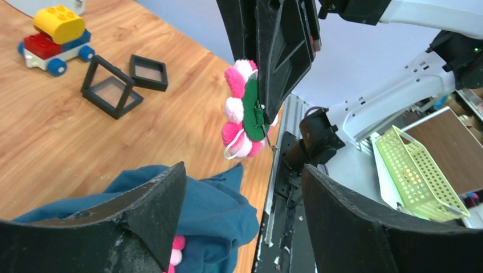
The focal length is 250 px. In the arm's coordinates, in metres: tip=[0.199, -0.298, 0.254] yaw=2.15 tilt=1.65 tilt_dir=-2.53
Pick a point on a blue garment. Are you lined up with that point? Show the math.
Blue garment: at (219, 226)
Where the gripper would land if it went straight down: (152, 272)
Offset right in the image: about 0.027 m
Offset up in the image: about 0.009 m
Image right, in the arm's axes = (cos(yaw), sin(yaw)) = (cos(2.15), sin(2.15)) = (-0.547, 0.837)
Image up, in the arm's axes = (-sin(yaw), cos(yaw)) = (-0.837, -0.547)
Move = offset right * image right + offset up * image up = 0.027 * (-0.547, 0.837) + 0.009 * (-0.837, -0.547) = (-0.022, 0.018) m
Goal = tip + move = (0.199, -0.298) + (-0.022, 0.018) = (0.177, -0.280) m
Distance to move = sqrt((-0.022)^2 + 0.018^2) = 0.028 m
Lined up (within 0.02 m)? 0.028 >= 0.02, so no
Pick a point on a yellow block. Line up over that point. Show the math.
Yellow block: at (56, 21)
Where the gripper would land if it went straight down: (152, 272)
Offset right in the image: about -0.235 m
Offset up in the image: about 0.279 m
Image right, in the arm's axes = (cos(yaw), sin(yaw)) = (cos(2.15), sin(2.15)) = (-0.547, 0.837)
Image up, in the arm's axes = (-sin(yaw), cos(yaw)) = (-0.837, -0.547)
Move = offset right * image right + offset up * image up = -0.235 * (-0.547, 0.837) + 0.279 * (-0.837, -0.547) = (-0.105, -0.349) m
Goal = tip + move = (0.199, -0.298) + (-0.105, -0.349) = (0.094, -0.647) m
Distance to move = sqrt((-0.105)^2 + (-0.349)^2) = 0.364 m
Lined up to begin with (within 0.02 m)? 0.364 >= 0.02, so no
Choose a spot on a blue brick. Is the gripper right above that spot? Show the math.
Blue brick: at (84, 39)
Where the gripper would land if it went straight down: (152, 272)
Offset right in the image: about -0.215 m
Offset up in the image: about 0.328 m
Image right, in the arm's axes = (cos(yaw), sin(yaw)) = (cos(2.15), sin(2.15)) = (-0.547, 0.837)
Image up, in the arm's axes = (-sin(yaw), cos(yaw)) = (-0.837, -0.547)
Move = offset right * image right + offset up * image up = -0.215 * (-0.547, 0.837) + 0.328 * (-0.837, -0.547) = (-0.157, -0.359) m
Goal = tip + move = (0.199, -0.298) + (-0.157, -0.359) = (0.042, -0.657) m
Distance to move = sqrt((-0.157)^2 + (-0.359)^2) = 0.392 m
Lined up (within 0.02 m)? 0.392 >= 0.02, so no
